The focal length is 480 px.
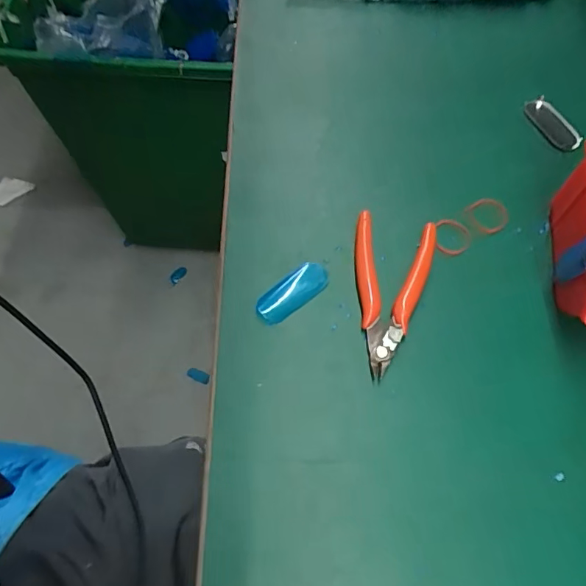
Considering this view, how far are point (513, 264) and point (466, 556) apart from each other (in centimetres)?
19.9

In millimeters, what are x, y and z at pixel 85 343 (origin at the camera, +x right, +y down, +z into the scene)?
(-483, 118, 1114)

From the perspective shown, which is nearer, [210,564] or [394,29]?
[210,564]

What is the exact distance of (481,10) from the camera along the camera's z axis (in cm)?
47.4

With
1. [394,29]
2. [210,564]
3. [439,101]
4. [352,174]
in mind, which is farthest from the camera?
[394,29]

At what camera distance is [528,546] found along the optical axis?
280 millimetres

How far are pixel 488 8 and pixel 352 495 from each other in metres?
0.473

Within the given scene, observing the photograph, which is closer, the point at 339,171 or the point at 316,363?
the point at 316,363

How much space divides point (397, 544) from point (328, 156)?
11.34 inches

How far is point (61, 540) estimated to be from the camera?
415 mm

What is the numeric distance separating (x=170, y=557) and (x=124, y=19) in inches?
34.65

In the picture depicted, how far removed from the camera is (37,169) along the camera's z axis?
64.27 inches

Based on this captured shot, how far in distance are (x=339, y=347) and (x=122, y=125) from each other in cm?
64.5

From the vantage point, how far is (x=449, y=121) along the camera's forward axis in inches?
16.69

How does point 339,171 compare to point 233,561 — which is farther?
point 339,171

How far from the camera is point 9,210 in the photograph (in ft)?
4.368

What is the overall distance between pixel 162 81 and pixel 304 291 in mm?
523

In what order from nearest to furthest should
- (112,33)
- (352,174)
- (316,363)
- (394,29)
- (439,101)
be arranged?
(316,363) → (352,174) → (439,101) → (394,29) → (112,33)

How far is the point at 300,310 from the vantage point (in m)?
0.334

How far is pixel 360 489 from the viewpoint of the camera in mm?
288

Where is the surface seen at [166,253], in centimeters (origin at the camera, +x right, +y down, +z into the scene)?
(-33.5, -10.4, 126.0)

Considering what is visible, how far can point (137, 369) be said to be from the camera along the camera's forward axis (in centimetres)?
111.0

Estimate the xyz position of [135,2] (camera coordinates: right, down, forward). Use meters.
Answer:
(-0.294, -0.540, 0.889)
